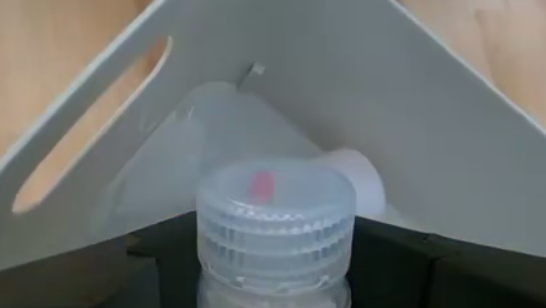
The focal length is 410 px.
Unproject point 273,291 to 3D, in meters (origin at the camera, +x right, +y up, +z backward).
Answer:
(0.000, -0.026, -0.078)

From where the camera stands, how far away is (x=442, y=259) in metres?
0.062

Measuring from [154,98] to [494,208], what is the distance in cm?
12.8

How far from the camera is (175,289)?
69 millimetres

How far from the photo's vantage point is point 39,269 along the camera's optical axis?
5.1 cm

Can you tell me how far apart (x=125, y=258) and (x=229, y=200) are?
0.024m

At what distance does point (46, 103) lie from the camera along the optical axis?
151 millimetres

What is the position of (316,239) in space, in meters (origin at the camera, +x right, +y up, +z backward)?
(0.008, -0.016, -0.076)

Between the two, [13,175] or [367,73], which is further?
[367,73]

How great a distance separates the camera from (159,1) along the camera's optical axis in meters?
0.092

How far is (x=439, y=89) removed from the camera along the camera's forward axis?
132 mm

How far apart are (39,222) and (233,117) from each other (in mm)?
90

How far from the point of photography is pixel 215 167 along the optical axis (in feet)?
0.551

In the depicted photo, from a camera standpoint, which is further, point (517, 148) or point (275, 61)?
point (275, 61)

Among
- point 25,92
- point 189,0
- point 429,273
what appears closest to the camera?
point 429,273

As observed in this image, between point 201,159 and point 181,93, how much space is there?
28mm

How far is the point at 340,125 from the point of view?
0.555 feet
